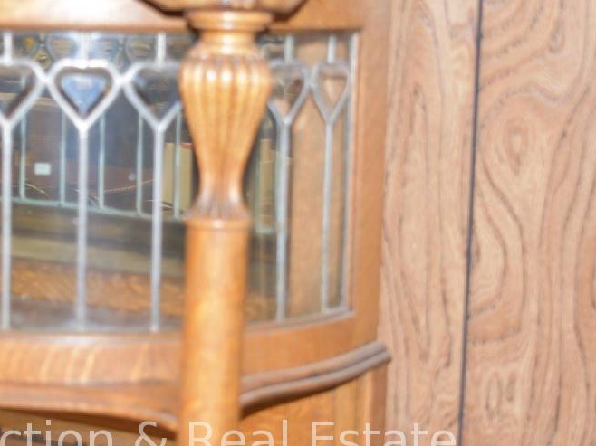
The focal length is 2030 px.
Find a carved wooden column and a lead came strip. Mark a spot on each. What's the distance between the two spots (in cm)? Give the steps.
Carved wooden column: at (217, 233), depth ≈ 168.4 cm
Lead came strip: at (5, 124), depth ≈ 175.8 cm
Gap in the image plane ≈ 20.3 cm
Depth gap = 175.8 − 168.4 = 7.4 cm
Total distance = √(gap in the image plane² + depth gap²) = √(20.3² + 7.4²) = 21.6 cm
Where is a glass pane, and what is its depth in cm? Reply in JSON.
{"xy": [108, 181], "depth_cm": 176.0}
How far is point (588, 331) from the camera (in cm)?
196.6
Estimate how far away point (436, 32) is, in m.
1.983
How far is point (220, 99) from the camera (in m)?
1.660
